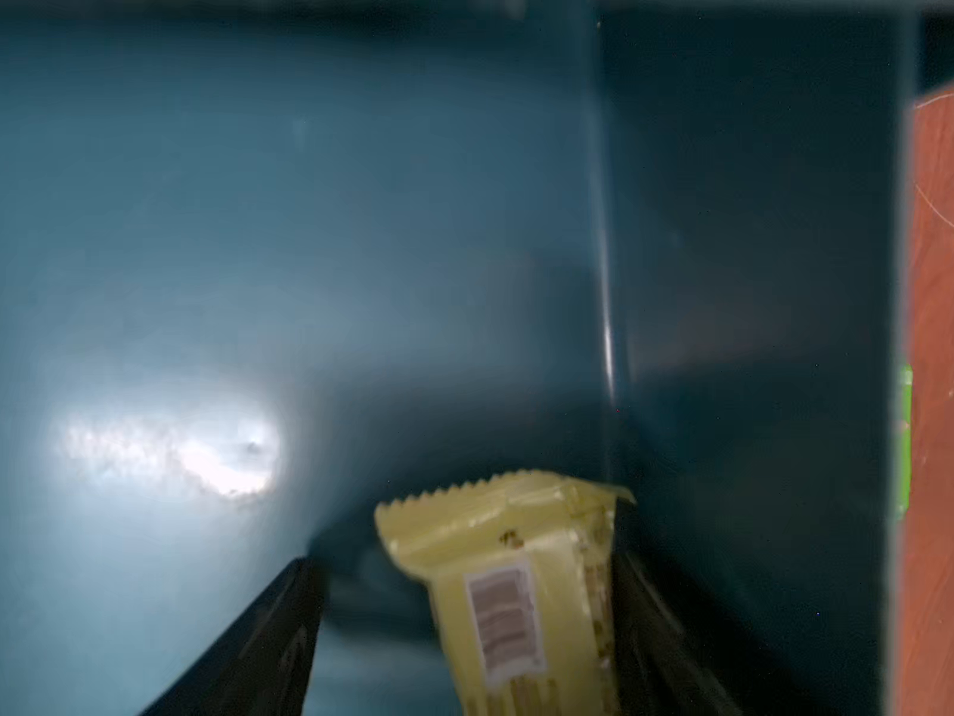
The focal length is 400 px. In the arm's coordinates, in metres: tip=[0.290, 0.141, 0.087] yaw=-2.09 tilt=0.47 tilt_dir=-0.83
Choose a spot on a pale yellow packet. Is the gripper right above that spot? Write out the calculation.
Pale yellow packet: at (507, 543)
Spot straight below the gripper: (471, 575)
Offset right in the picture ≈ 0.006 m
Offset up in the picture ≈ 0.014 m
Picture right, in the arm's axes = (cos(yaw), sin(yaw)) = (cos(-2.09), sin(-2.09)) = (-0.496, -0.868)
Picture up, in the arm's axes = (-sin(yaw), cos(yaw)) = (0.868, -0.496)
Move = offset right × picture right + offset up × picture up = 0.006 × (-0.496, -0.868) + 0.014 × (0.868, -0.496) = (0.009, -0.012) m
Goal = tip + move = (0.290, 0.141) + (0.009, -0.012) = (0.299, 0.129) m
Length of the move = √(0.009² + (-0.012)²) = 0.015 m
Lined up (within 0.02 m)? 0.015 < 0.02, so yes
